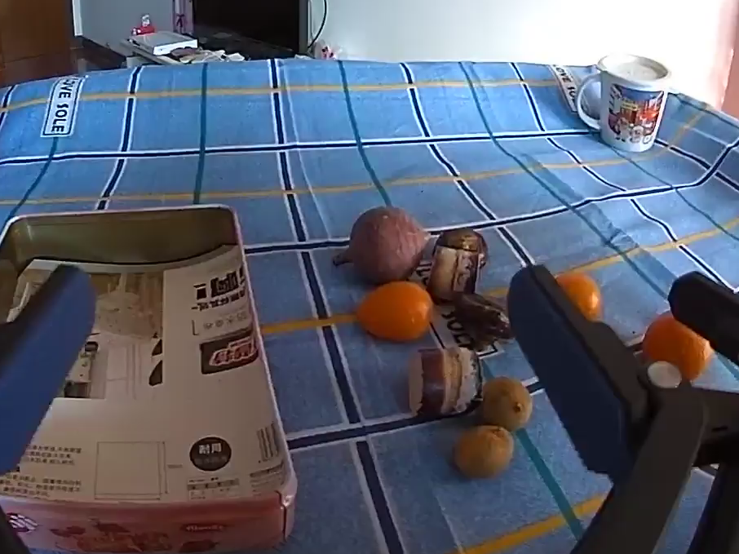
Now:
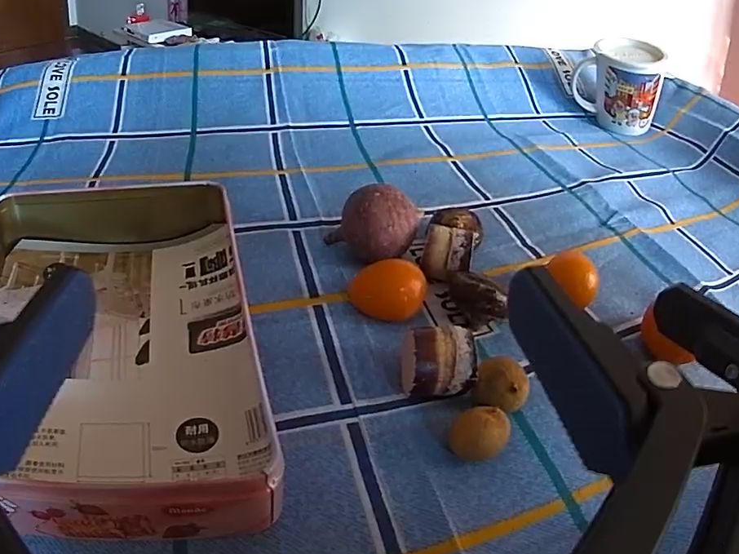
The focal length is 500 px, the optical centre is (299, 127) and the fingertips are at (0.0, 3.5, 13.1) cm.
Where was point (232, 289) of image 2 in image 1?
[244, 310]
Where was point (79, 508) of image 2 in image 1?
[99, 526]
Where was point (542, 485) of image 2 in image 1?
[543, 501]
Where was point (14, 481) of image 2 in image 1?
[34, 500]
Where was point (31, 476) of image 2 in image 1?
[49, 494]
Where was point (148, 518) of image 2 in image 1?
[165, 534]
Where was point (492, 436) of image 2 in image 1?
[496, 454]
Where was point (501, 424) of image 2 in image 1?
[505, 442]
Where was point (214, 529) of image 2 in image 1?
[229, 545]
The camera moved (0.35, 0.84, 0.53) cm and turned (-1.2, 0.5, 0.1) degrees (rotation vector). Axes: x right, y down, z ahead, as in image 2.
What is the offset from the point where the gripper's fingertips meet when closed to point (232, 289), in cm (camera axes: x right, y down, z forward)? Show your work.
Same point in image 1: (244, 310)
Lens distortion: small
With the camera's turn undone = (244, 310) rotated by (1.2, -0.5, -0.1) degrees = (240, 298)
Parallax in y = 298 - 289 = 9 px, too small to triangulate
Depth by eye ≈ 26.5 cm
Right of the camera ≈ -3.7 cm
Down from the camera ≈ 9.0 cm
From the fingertips = (right, down, depth) - fingertips = (-3.7, 9.0, 26.5) - (0.0, 3.5, 13.1) = (-3.7, 5.5, 13.4) cm
Between the fingers? no
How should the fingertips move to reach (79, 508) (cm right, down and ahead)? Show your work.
Same point in image 1: (99, 526)
Lens distortion: too large to triangulate
Depth by eye ≈ 11.9 cm
Right of the camera ≈ -7.4 cm
Down from the camera ≈ 12.8 cm
From the fingertips = (right, down, depth) - fingertips = (-7.4, 12.8, 11.9) - (0.0, 3.5, 13.1) = (-7.4, 9.3, -1.2) cm
Between the fingers? no
